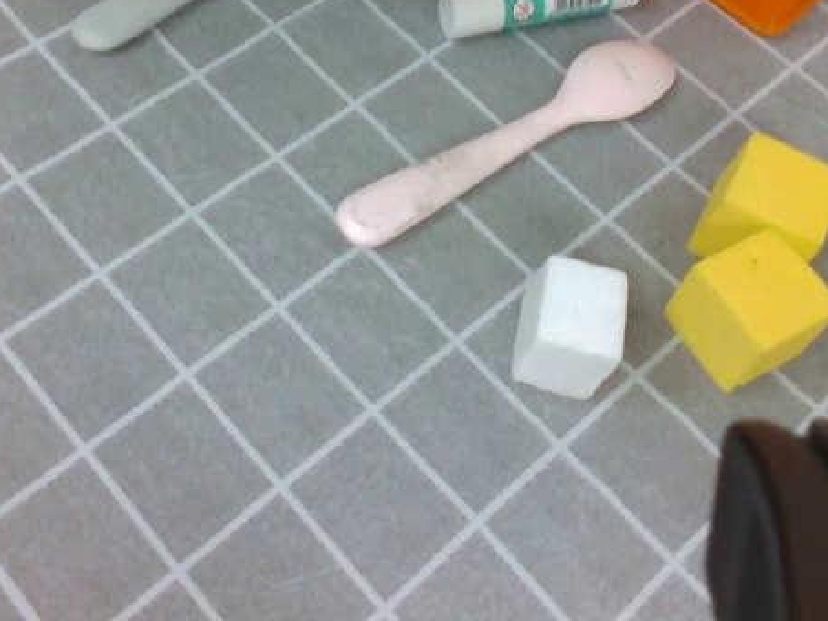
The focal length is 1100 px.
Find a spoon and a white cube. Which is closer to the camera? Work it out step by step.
Spoon: pixel (620, 77), depth ≈ 44.2 cm
White cube: pixel (571, 336), depth ≈ 35.0 cm
Depths: 35.0 < 44.2
Answer: white cube
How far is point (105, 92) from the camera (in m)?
0.43
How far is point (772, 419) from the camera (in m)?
0.38
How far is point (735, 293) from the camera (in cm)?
36.6
